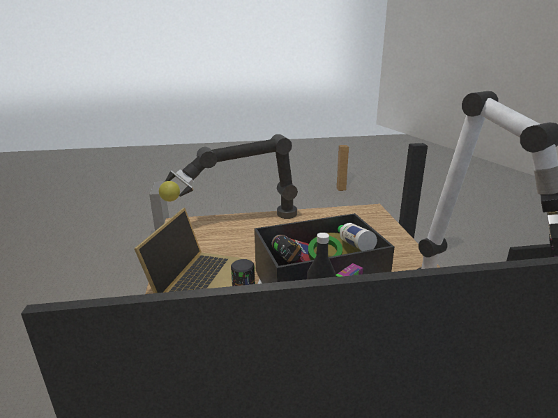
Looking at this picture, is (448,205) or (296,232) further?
(296,232)

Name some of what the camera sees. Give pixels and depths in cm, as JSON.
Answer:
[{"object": "laptop", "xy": [181, 259], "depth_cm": 138.2}, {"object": "jar", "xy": [287, 248], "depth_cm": 120.1}, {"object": "bottle", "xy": [358, 237], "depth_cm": 122.9}, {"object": "can", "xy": [243, 272], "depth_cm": 120.9}]

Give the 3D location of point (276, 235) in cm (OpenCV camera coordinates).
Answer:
(-0.8, 9.1, 136.6)

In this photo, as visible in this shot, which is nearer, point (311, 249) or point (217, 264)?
point (311, 249)

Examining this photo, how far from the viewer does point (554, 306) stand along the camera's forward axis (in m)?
0.701

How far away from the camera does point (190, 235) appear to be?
1455mm

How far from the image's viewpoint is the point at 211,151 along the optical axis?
1.621m

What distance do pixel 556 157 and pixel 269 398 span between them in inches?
31.82

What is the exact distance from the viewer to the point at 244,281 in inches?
48.12

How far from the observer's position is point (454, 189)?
115.0cm

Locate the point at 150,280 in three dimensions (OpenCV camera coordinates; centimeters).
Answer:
(-39.7, 22.0, 121.5)

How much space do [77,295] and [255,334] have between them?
81.55 inches

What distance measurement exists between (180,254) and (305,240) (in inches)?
17.42

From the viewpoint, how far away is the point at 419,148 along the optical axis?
7.320ft

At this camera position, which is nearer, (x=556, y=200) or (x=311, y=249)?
(x=556, y=200)

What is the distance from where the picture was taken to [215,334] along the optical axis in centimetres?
61.8

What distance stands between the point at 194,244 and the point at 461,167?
0.938 metres

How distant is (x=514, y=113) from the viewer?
3.098 feet
